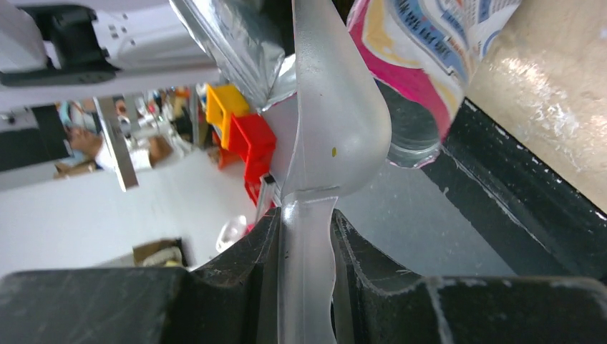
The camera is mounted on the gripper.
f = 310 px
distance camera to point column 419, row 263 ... 48 centimetres
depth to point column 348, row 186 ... 12 centimetres
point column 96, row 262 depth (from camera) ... 224 centimetres
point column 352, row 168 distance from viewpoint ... 12 centimetres
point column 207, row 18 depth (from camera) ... 21 centimetres
